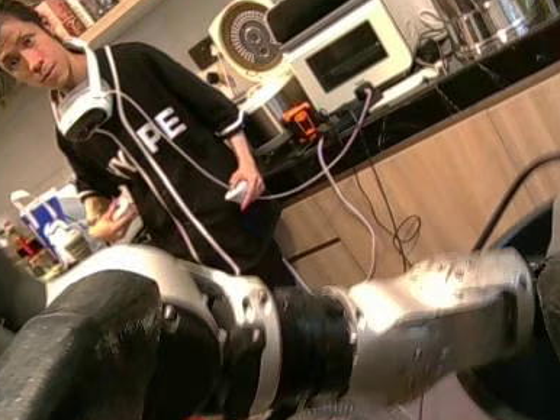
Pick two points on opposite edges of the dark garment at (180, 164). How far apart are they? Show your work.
Real size ~ 32.5 cm
Edge pixels: (143, 222), (224, 97)
Size in the image = sqrt((224 - 143)**2 + (222 - 97)**2) = 149 px
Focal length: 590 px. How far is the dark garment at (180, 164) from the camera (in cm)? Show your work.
Distance = focal length * real size / size in the image = 590 * 32.5 / 149 = 128.7 cm
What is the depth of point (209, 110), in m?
1.264
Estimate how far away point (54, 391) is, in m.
0.063
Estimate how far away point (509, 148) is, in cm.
114.6
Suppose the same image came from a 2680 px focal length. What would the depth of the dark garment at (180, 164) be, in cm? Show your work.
Distance = focal length * real size / size in the image = 2680 * 32.5 / 149 = 584.6 cm
